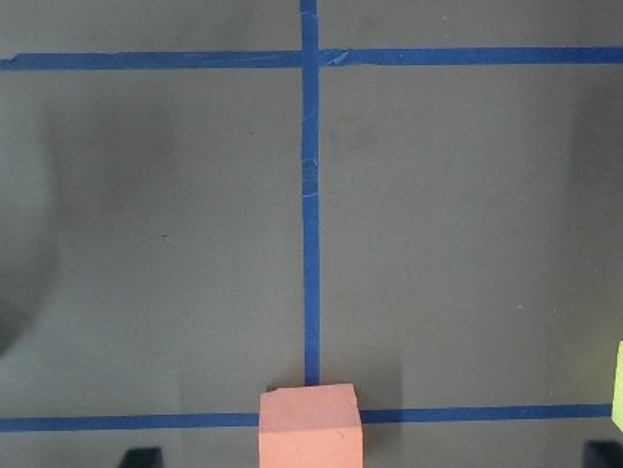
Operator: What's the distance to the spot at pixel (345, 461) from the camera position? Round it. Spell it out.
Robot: forty-one centimetres
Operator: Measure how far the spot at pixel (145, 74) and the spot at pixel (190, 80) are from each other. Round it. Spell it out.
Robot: three centimetres
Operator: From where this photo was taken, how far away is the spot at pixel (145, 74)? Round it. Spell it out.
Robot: forty-one centimetres
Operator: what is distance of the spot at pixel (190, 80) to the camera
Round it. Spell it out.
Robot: forty-one centimetres
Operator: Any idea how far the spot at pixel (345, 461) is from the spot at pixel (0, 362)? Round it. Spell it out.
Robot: twenty-three centimetres
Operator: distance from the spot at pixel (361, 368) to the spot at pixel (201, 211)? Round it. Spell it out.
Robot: fifteen centimetres
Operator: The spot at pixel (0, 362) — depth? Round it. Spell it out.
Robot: forty-six centimetres
